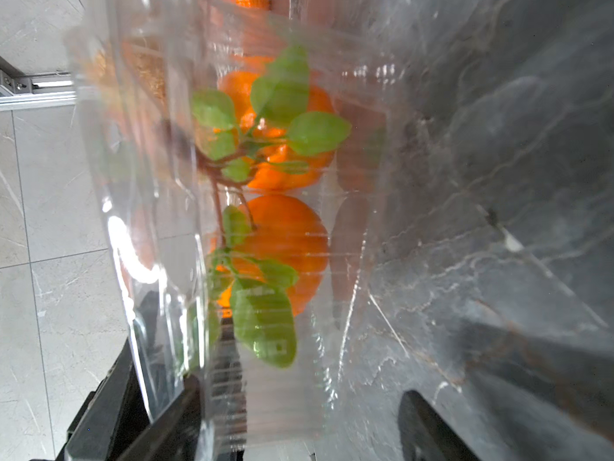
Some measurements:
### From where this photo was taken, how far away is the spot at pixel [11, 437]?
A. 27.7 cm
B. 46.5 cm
B.

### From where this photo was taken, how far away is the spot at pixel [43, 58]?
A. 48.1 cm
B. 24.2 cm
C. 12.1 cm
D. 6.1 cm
A.

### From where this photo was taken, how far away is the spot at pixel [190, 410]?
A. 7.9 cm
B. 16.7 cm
A.

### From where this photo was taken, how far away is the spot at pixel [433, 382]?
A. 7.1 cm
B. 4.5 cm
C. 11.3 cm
C.

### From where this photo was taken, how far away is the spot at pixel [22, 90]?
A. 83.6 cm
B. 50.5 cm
B.

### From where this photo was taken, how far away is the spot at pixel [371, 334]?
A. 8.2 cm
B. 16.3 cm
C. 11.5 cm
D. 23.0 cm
B.

